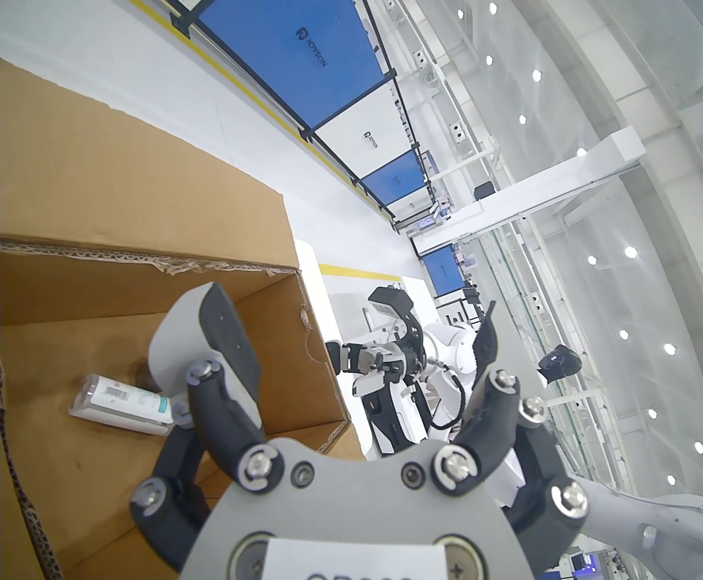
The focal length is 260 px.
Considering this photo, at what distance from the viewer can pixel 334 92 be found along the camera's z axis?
248.0cm

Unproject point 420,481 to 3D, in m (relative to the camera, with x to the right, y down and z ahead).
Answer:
(0.013, 0.042, 0.056)

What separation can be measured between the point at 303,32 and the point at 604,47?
15.591 feet

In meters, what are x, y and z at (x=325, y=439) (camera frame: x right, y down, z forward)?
(-0.040, 0.182, 0.317)

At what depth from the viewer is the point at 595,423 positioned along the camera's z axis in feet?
18.326

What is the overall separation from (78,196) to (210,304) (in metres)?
0.167

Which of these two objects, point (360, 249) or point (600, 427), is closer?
point (360, 249)

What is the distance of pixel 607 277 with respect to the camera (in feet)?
17.074

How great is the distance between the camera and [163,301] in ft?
1.005

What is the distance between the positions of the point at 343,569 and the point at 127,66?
75.68 inches

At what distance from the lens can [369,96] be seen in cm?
264.6

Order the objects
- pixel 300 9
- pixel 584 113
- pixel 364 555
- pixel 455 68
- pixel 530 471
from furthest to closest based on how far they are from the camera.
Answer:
pixel 455 68 > pixel 584 113 > pixel 300 9 > pixel 530 471 > pixel 364 555

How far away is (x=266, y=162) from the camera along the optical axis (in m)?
2.001

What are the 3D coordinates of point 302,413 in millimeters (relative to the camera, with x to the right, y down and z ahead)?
(-82, 180, 379)

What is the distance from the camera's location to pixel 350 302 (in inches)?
97.95

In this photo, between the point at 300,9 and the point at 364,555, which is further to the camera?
the point at 300,9

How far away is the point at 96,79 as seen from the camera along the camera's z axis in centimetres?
97.5

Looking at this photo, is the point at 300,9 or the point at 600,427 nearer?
the point at 300,9

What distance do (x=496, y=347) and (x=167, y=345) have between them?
0.371 ft

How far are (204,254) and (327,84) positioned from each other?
286.2cm

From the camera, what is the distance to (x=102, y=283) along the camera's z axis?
0.694 feet

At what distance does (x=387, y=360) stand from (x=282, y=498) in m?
0.343

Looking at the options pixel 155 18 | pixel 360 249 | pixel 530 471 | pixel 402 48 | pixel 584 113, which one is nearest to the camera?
pixel 530 471
